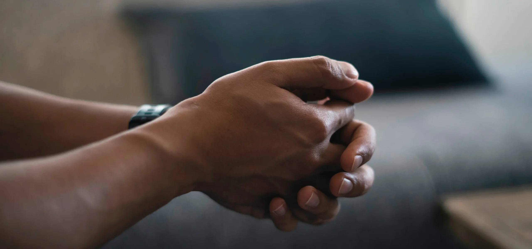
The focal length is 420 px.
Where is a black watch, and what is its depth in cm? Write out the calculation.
Position in the image: (148, 114)
Endpoints: (129, 123), (169, 104)
Span in the image = sqrt((169 - 129)^2 + (123 - 104)^2) = 44 px
True span: about 3.6 cm
Distance from the camera = focal length * true span / span in the image = 420 * 3.6 / 44 = 34.4 cm
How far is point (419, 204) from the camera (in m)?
0.440
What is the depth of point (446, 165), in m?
0.463
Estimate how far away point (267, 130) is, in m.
0.300
